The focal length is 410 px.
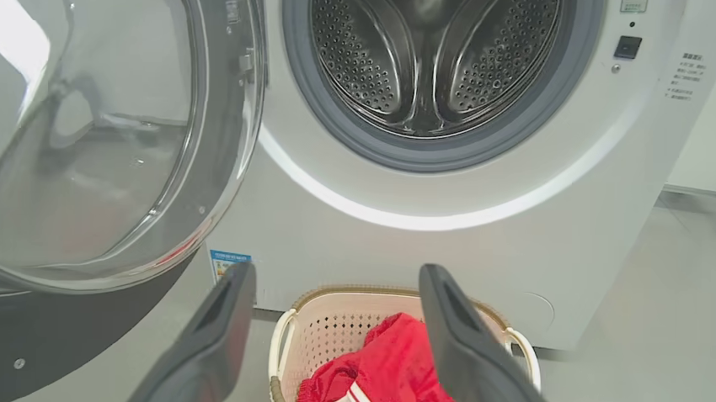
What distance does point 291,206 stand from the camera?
568mm

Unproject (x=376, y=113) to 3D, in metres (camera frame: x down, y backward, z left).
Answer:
(-0.114, -0.553, -0.025)

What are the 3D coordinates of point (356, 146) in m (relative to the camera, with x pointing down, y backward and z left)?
(-0.070, -0.550, 0.001)

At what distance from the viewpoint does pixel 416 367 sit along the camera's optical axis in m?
0.52

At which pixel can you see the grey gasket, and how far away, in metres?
[315,102], 0.522 metres

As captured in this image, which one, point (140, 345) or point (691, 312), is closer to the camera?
point (140, 345)

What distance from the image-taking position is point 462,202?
1.893 ft

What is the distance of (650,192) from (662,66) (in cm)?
14.4

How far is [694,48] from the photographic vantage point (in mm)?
432

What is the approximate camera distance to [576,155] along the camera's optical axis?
0.52m

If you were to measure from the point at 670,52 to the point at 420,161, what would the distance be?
0.951ft

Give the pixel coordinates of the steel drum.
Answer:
(433, 39)

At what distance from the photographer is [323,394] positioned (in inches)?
19.75

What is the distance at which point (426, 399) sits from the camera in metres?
0.51

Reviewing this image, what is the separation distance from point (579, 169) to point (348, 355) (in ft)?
1.25

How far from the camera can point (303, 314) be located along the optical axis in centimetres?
52.3

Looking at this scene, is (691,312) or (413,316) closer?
(413,316)

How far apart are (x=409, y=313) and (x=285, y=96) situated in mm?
336
